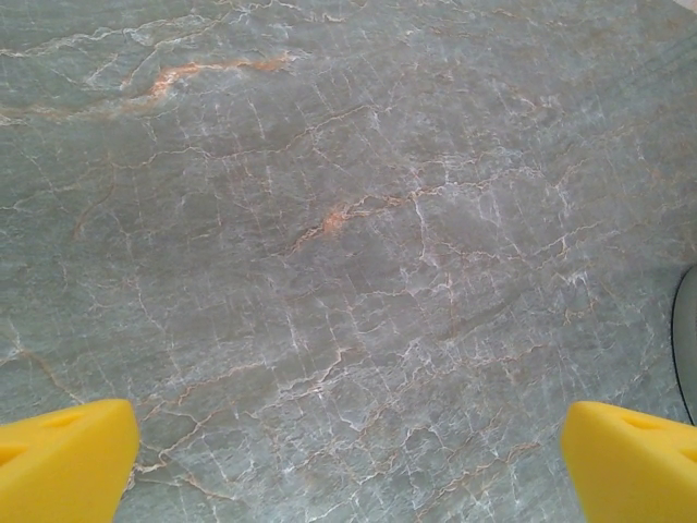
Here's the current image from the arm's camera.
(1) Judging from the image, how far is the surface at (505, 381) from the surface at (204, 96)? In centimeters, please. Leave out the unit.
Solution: 24.5
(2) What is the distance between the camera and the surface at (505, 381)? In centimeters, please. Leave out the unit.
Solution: 27.1
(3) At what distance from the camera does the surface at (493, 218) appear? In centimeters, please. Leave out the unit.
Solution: 30.1
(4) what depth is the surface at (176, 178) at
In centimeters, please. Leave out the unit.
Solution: 20.9
